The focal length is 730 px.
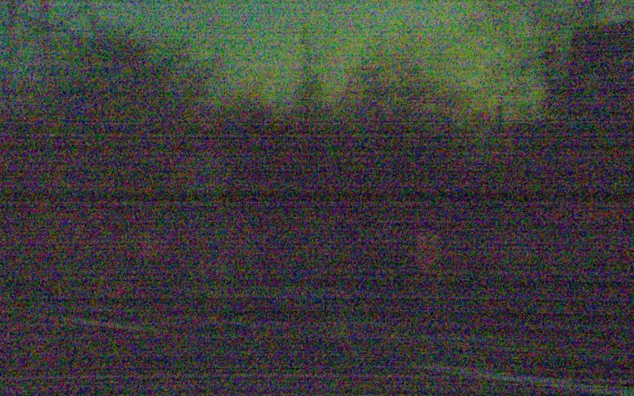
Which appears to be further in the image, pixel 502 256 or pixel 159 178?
pixel 159 178

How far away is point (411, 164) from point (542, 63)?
17.3 ft

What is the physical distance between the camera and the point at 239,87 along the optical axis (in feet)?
81.0

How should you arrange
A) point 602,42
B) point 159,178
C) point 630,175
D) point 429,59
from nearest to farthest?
point 630,175, point 602,42, point 429,59, point 159,178

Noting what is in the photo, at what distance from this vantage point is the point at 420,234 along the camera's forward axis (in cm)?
2021

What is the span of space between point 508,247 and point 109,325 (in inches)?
581

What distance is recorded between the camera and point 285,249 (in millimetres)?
21472

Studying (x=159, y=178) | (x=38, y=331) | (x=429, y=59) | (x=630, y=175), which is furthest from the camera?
(x=38, y=331)

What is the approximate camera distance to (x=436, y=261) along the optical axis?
63.3 feet

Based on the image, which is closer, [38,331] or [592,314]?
[592,314]

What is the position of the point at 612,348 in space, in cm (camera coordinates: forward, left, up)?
(1907, -739, -369)

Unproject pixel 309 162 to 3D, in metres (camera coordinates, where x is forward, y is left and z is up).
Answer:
(24.68, 0.27, 1.17)

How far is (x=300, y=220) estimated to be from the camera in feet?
73.6

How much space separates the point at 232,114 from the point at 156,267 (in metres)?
7.80

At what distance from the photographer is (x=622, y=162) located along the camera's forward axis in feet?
62.9

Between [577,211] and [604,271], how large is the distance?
6.92 feet

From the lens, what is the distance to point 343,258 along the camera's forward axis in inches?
800

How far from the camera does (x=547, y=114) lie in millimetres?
19923

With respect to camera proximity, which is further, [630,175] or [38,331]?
[38,331]

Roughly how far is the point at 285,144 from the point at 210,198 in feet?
10.8

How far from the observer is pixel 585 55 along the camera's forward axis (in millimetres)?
23430

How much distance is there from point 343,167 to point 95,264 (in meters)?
8.74

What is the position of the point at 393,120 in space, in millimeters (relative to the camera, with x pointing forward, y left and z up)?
(22470, -2285, 2303)
